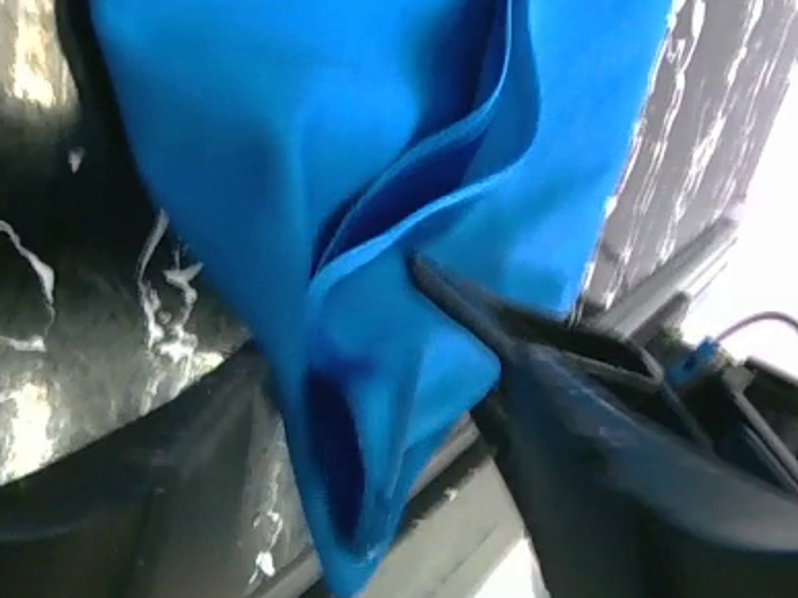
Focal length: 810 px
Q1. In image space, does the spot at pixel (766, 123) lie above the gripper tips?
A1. Yes.

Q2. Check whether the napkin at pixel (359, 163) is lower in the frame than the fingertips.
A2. No.

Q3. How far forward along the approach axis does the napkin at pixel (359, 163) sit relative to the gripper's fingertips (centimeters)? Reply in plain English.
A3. 5.2 cm ahead.

